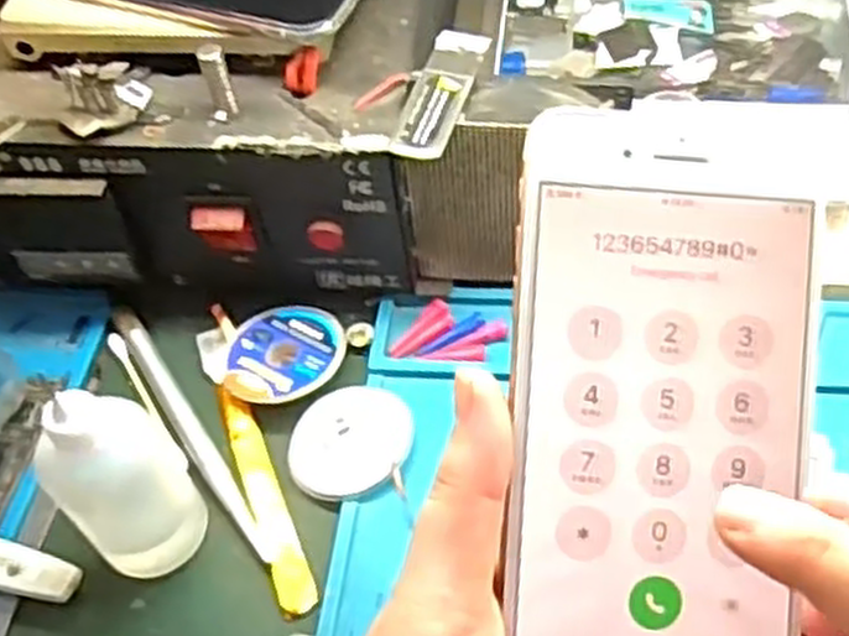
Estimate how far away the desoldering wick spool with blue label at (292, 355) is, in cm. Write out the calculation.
Edge pixels: (226, 356), (345, 356)
Real span parallel to the image plane ≈ 4.5 cm
Span in pixels = 345 - 226 = 119 px
Focal length ≈ 970 px
Depth = focal length * real span / span in pixels = 970 * 4.5 / 119 = 36.7 cm
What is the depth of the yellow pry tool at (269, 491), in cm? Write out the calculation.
Edge pixels: (223, 387), (300, 616)
Real span parallel to the image plane ≈ 8.4 cm
Span in pixels = sqrt((300 - 223)^2 + (616 - 387)^2) = 242 px
Depth = focal length * real span / span in pixels = 970 * 8.4 / 242 = 33.7 cm
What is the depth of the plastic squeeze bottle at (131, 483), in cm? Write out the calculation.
Edge pixels: (50, 401), (191, 558)
Real span parallel to the image plane ≈ 6.6 cm
Span in pixels = sqrt((191 - 50)^2 + (558 - 401)^2) = 211 px
Depth = focal length * real span / span in pixels = 970 * 6.6 / 211 = 30.3 cm
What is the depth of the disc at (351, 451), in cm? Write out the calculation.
Edge pixels: (289, 443), (412, 443)
Real span parallel to the image plane ≈ 4.4 cm
Span in pixels = 412 - 289 = 123 px
Depth = focal length * real span / span in pixels = 970 * 4.4 / 123 = 34.7 cm
